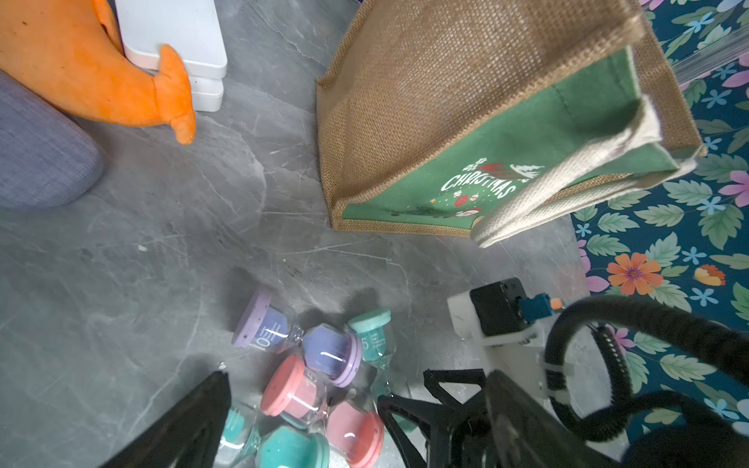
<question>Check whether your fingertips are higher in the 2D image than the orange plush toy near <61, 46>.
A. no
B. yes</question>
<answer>A</answer>
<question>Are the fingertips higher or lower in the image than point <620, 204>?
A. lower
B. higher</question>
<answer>A</answer>
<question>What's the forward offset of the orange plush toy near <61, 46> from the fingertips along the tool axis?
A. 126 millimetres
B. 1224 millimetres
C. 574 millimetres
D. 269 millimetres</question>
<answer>A</answer>
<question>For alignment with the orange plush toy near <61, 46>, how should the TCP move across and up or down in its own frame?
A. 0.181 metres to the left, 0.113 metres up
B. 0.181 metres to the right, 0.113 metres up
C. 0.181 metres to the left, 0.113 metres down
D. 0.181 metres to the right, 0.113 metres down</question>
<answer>A</answer>
